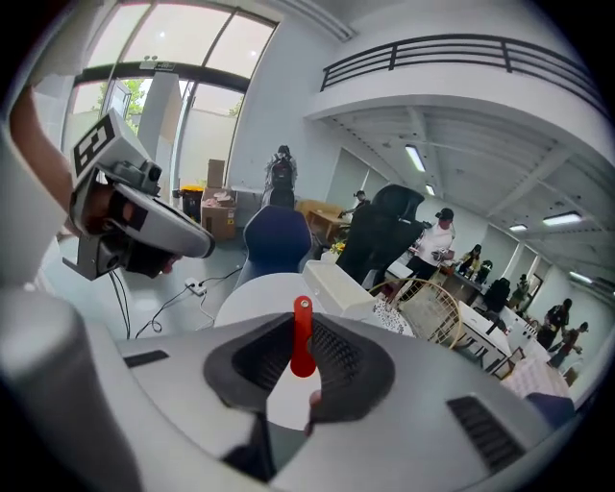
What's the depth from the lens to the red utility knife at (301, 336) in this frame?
I'd say 0.101 metres.
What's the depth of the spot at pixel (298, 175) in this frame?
I'd say 2.915 metres.
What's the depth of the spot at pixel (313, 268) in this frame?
I'd say 0.510 metres.
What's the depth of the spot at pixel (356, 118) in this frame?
I'd say 2.261 metres.
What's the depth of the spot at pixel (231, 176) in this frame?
I'd say 2.232 metres.
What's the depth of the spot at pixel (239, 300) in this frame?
I'd say 0.375 metres.
